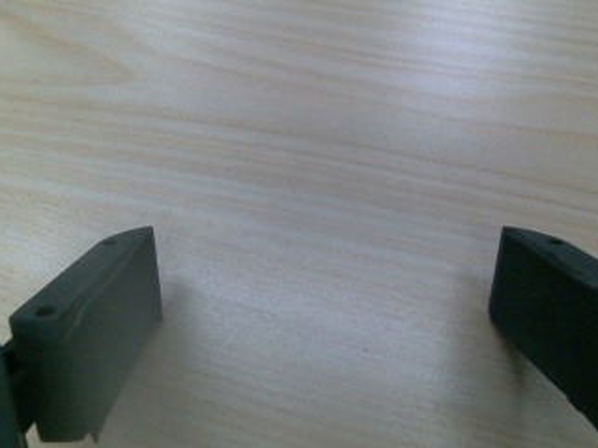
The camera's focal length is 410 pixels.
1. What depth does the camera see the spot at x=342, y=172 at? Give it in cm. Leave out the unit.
14.0
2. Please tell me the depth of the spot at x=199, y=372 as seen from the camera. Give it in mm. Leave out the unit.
109
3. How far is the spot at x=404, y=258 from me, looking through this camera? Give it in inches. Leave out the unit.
5.0
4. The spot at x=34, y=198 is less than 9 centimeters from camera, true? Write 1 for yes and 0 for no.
0
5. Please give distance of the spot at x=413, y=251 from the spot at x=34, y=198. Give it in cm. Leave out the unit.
12.5
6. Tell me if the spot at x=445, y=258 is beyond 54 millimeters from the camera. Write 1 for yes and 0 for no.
1
